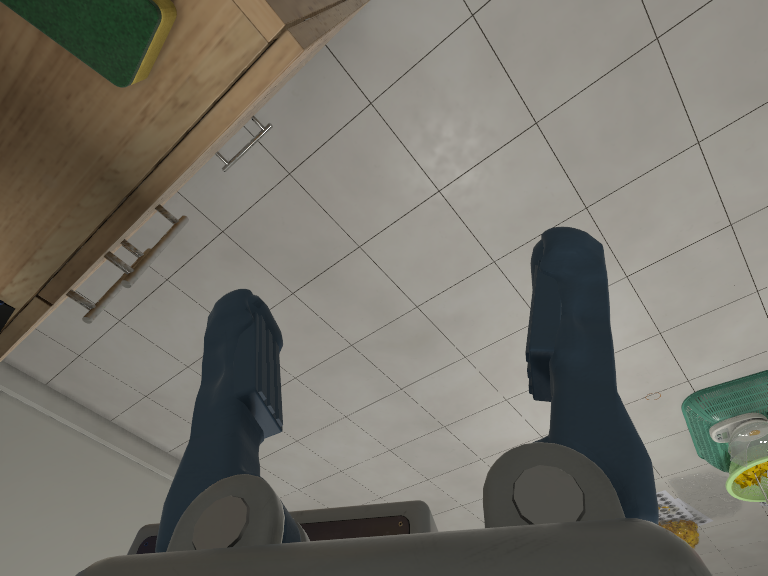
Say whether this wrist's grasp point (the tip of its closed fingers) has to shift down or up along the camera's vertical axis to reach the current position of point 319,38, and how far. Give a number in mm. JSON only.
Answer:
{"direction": "up", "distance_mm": 216}

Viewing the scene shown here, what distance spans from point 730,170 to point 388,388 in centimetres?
128.9

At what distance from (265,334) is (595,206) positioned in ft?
4.28

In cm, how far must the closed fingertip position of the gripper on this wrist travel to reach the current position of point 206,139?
30.8

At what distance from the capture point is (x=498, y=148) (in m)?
1.15

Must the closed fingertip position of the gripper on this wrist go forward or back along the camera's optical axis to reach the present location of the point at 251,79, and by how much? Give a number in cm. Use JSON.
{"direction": "forward", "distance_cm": 20.8}

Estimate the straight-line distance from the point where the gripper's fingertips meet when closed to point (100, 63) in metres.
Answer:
0.31

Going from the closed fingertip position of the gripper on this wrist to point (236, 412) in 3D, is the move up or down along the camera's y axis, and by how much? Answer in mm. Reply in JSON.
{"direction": "down", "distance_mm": 26}

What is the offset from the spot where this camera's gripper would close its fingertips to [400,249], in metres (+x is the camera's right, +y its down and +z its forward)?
(0.048, -0.120, 1.220)

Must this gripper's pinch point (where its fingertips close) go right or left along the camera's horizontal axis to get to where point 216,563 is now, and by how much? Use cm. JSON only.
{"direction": "left", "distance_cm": 2.3}

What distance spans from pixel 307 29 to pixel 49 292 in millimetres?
386

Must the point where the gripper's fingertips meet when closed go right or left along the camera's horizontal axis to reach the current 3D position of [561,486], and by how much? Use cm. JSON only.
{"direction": "right", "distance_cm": 2.1}

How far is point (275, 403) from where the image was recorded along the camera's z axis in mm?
104

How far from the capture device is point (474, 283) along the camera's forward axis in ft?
4.61

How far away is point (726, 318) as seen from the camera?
1444mm

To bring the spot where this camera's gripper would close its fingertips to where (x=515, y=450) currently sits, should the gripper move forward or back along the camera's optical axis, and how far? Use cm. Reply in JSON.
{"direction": "back", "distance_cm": 5.7}

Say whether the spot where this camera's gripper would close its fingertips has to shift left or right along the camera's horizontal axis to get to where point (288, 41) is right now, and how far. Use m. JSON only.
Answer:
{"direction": "left", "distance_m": 0.073}

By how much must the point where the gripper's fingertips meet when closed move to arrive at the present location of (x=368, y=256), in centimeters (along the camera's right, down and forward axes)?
(-5.2, -10.0, 124.0)

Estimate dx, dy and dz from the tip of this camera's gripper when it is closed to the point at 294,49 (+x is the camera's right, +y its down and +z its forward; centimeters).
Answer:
(-6.9, -17.6, 19.5)

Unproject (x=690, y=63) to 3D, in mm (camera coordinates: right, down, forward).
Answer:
(715, -524, 1009)
